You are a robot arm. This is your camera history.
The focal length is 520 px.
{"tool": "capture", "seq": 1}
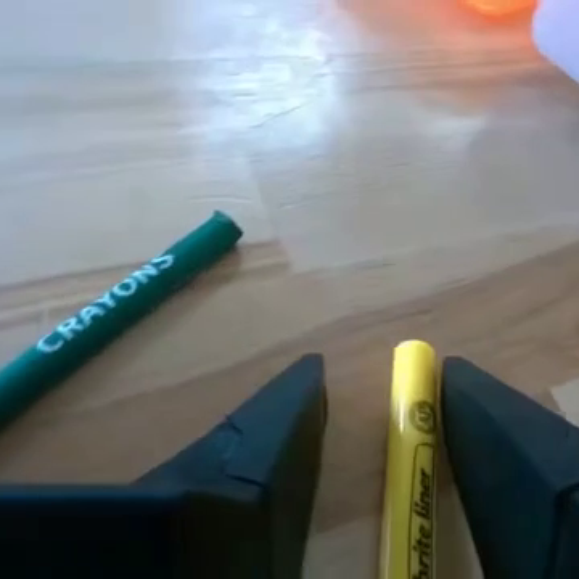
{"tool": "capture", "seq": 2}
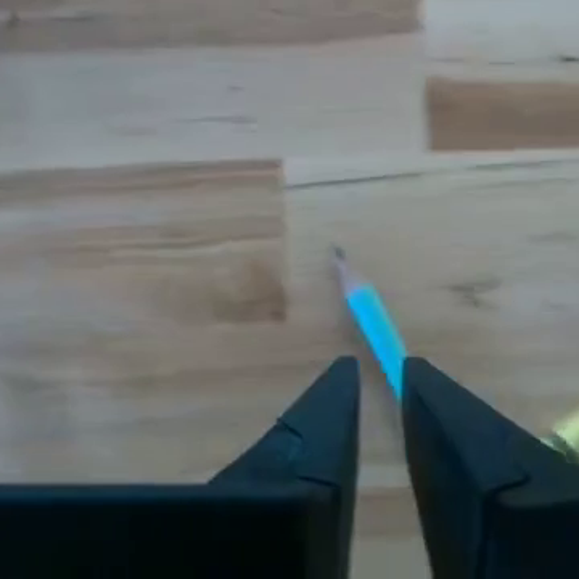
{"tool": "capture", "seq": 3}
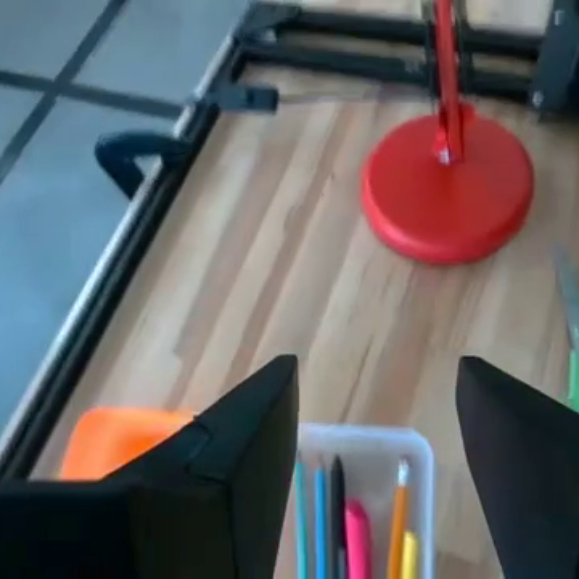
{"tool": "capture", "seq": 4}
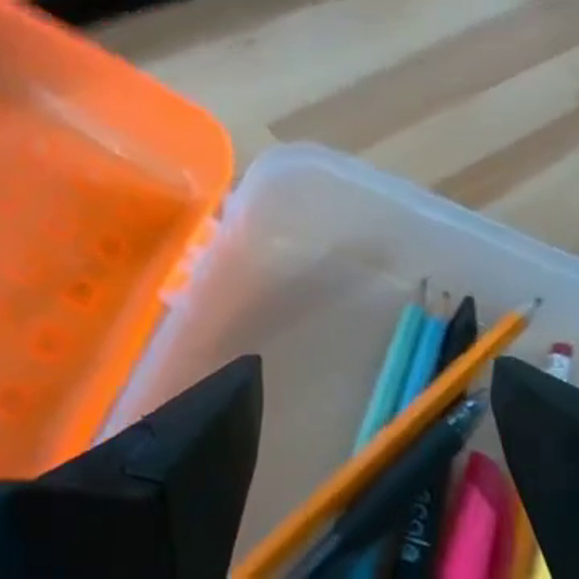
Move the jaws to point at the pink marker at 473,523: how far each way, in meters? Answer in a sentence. That's 0.027 metres right and 0.053 metres down.
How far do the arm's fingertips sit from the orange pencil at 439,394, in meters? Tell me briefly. About 0.048 metres straight-line.
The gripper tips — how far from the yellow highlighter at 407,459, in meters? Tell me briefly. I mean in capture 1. My estimate: 0.016 metres.
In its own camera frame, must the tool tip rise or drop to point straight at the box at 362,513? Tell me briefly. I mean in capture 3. Down, in the camera frame.
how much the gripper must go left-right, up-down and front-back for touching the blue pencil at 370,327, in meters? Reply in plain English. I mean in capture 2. 0.002 metres left, 0.001 metres up and 0.027 metres forward in the gripper frame.
